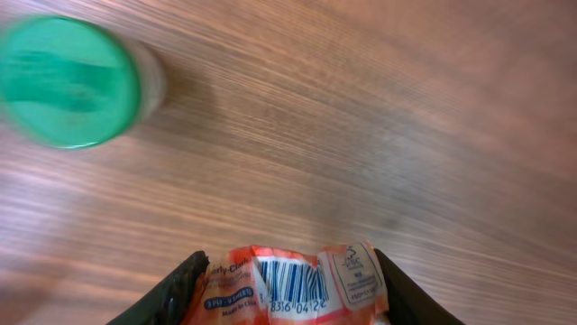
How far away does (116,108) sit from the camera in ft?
0.50

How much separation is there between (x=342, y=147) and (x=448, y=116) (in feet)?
0.38

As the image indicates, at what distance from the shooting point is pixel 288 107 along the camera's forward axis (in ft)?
0.86

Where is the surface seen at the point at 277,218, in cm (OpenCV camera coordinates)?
(-1.3, 5.5, 29.1)

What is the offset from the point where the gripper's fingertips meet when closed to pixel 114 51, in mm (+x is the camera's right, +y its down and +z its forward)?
(-86, -89, 48)

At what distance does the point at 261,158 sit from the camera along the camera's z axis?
0.885 feet

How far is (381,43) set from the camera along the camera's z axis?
262 mm

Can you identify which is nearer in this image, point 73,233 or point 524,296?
point 73,233

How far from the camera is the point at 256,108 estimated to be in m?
0.26

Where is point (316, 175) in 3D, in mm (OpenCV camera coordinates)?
(26, 12, 286)

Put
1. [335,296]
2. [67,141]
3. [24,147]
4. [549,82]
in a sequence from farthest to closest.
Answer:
[549,82], [24,147], [67,141], [335,296]

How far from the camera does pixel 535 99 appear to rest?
0.31 meters

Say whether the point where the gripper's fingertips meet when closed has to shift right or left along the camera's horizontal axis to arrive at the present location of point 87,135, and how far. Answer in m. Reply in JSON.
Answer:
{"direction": "left", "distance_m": 0.105}

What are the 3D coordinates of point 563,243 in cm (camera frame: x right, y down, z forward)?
(36.8, 10.8, 39.0)

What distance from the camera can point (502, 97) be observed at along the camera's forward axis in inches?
11.96

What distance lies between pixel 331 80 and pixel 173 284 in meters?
0.23

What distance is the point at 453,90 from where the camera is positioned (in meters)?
0.29

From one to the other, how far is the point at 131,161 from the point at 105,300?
144 millimetres

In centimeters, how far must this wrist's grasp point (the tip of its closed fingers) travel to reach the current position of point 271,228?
20.1

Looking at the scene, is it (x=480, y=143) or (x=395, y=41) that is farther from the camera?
(x=480, y=143)

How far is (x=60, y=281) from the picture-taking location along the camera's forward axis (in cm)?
26.5

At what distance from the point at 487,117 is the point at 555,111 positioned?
0.09m

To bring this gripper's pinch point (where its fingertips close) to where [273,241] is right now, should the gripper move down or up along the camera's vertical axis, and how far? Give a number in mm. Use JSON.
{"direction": "down", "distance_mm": 46}

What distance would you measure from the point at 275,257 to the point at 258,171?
20.0cm

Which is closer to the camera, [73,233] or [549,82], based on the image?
[73,233]

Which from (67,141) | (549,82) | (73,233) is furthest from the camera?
(549,82)
